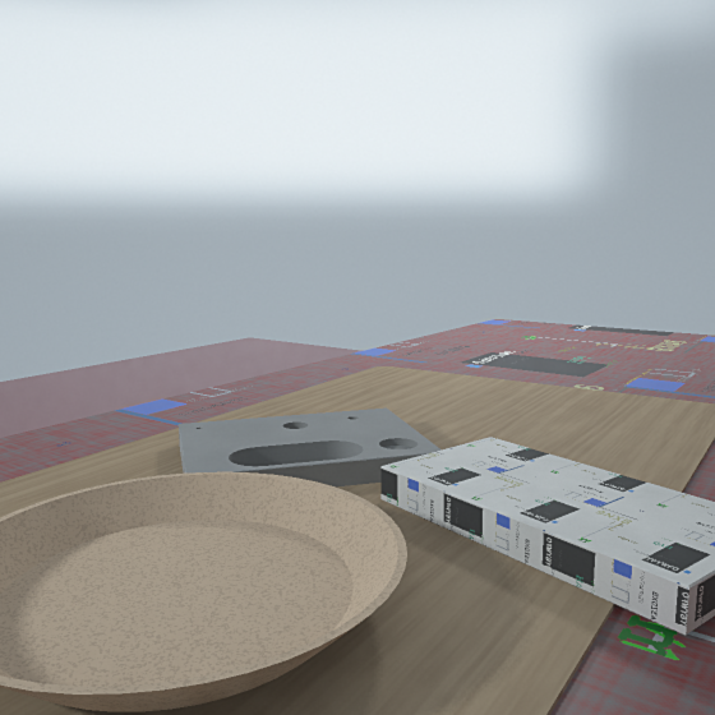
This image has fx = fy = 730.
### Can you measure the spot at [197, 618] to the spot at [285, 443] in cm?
22 centimeters.

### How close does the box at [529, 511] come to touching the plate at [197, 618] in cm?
5 centimeters.

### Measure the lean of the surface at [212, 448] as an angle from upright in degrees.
90°.

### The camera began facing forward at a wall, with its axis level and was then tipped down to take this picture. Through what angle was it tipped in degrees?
10°.

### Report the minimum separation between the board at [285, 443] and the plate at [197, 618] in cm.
2 centimeters.

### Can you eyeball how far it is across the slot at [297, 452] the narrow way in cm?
4 centimeters.

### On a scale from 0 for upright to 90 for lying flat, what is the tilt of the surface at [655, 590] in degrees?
0°.

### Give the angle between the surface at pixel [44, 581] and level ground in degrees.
0°.

